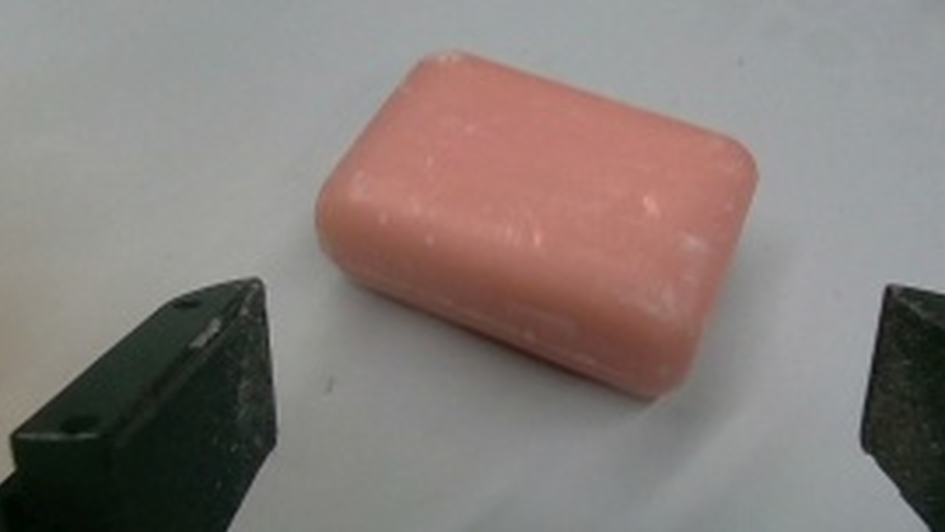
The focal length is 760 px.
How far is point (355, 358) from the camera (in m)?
0.154
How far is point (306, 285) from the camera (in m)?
0.164
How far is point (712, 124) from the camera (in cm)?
19.1
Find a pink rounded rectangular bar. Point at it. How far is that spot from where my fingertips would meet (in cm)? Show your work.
Where the fingertips would meet: pixel (558, 330), depth ≈ 11.4 cm
Pink rounded rectangular bar: pixel (540, 218), depth ≈ 13.8 cm
Ahead = object depth - fingertip depth = 13.8 - 11.4 = 2.4 cm
Right of the fingertips ≈ -0.1 cm
Down from the fingertips ≈ -1.9 cm
Total distance = √(ahead² + right² + down²) = √(2.4² + (-0.1)² + (-1.9)²) = 3.1 cm
